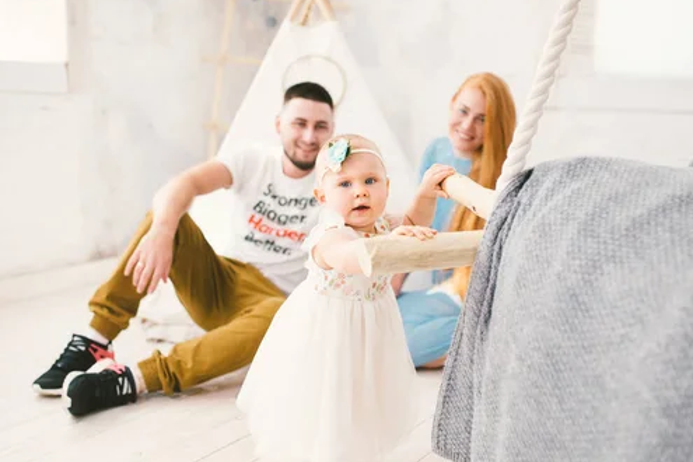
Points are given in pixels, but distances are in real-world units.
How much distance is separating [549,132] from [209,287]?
5.47ft

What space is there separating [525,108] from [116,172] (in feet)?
8.33

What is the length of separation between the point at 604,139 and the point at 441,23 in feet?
2.95

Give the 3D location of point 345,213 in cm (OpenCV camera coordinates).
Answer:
(0, -3, 126)

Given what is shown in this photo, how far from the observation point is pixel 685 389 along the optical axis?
61 centimetres

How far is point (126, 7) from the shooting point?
3.10m

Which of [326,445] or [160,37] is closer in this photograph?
[326,445]

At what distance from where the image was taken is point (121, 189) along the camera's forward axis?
3168 mm

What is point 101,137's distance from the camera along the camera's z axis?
3.06m

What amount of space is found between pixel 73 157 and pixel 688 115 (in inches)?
93.7

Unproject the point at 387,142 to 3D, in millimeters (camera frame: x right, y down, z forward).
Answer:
(143, -311, 2625)

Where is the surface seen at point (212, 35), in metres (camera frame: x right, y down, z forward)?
(-0.63, -0.92, 3.53)

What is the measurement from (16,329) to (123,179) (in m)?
0.94

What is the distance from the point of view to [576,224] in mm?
754

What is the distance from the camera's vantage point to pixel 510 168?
0.90 metres

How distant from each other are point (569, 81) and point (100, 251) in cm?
204

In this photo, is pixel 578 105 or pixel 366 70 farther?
pixel 366 70

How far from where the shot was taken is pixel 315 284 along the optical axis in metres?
1.31

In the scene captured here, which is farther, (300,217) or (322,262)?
(300,217)

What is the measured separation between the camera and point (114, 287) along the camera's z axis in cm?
197

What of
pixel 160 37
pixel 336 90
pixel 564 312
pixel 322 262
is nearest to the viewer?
pixel 564 312

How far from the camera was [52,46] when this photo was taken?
2877 mm

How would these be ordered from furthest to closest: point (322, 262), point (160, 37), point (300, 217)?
point (160, 37)
point (300, 217)
point (322, 262)
